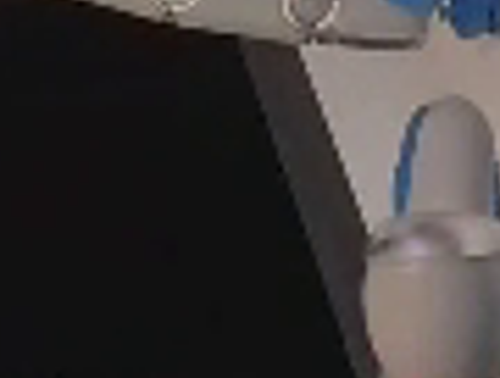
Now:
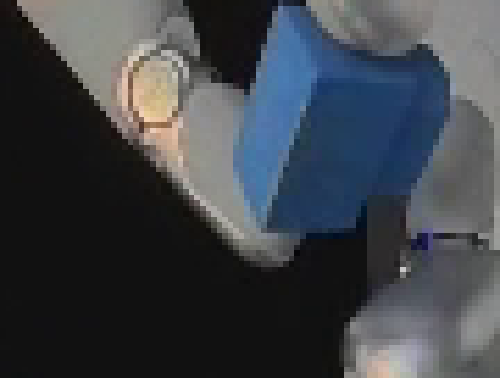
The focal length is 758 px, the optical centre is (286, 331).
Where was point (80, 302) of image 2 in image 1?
[37, 340]
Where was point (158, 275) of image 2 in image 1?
[102, 281]
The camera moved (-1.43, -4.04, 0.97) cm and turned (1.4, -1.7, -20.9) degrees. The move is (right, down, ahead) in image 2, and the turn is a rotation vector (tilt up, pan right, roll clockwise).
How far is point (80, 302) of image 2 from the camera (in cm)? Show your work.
In image 1: (37, 340)
Lens distortion: too large to triangulate
Estimated depth ≈ 77.1 cm
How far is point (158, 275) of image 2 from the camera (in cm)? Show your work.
In image 1: (102, 281)
Lens distortion: too large to triangulate
Estimated depth ≈ 80.3 cm
